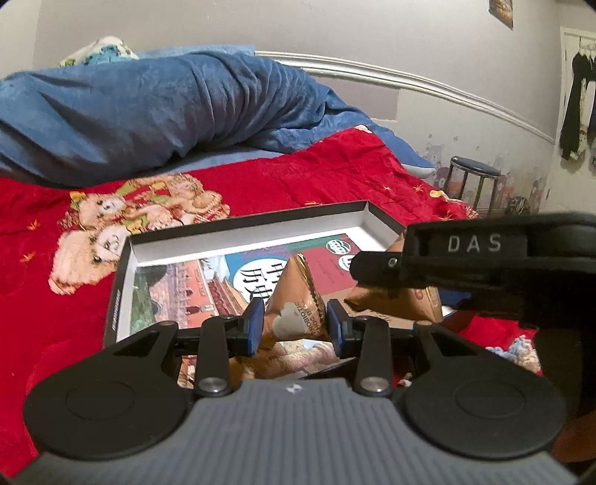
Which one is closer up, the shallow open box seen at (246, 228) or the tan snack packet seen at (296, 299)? The tan snack packet.
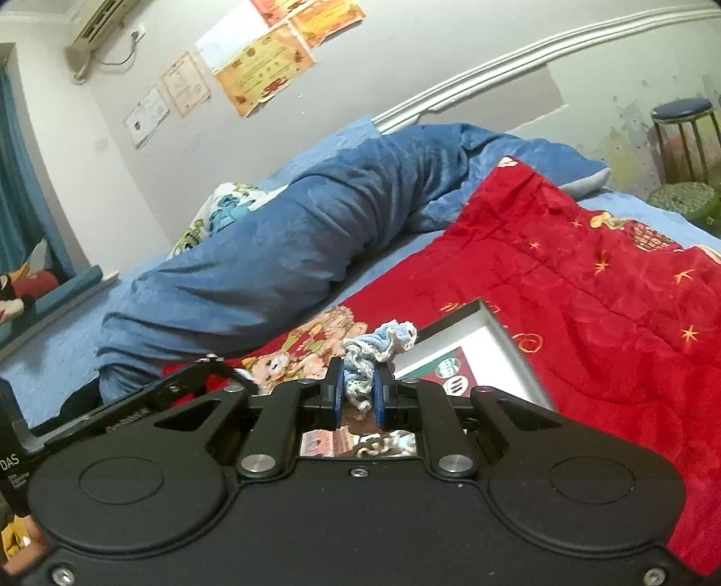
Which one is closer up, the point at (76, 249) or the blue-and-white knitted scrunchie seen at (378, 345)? The blue-and-white knitted scrunchie seen at (378, 345).
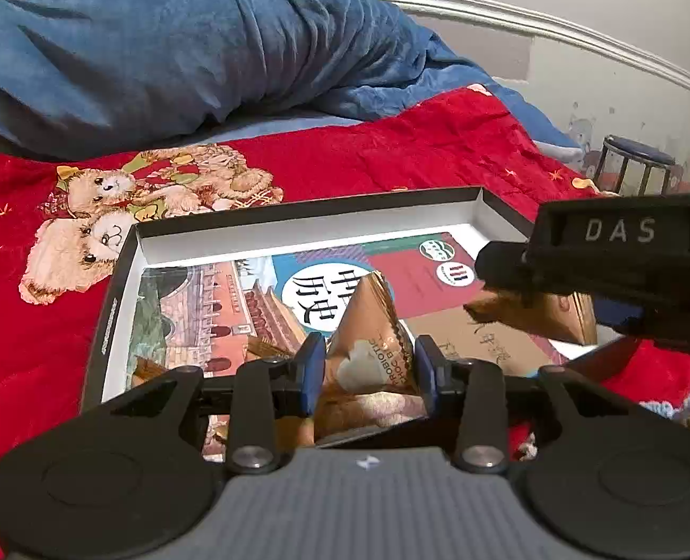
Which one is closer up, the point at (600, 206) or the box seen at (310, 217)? The point at (600, 206).
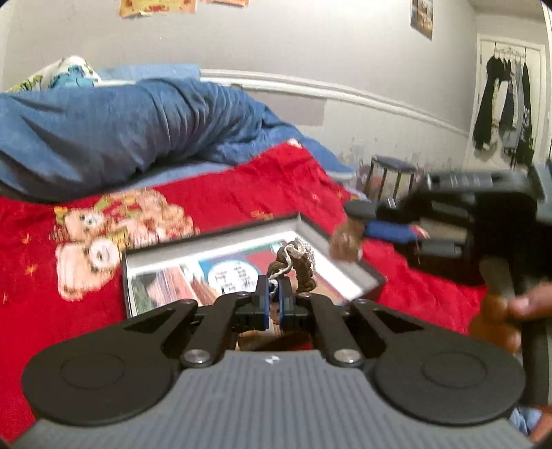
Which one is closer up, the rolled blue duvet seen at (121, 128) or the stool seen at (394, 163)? The rolled blue duvet.
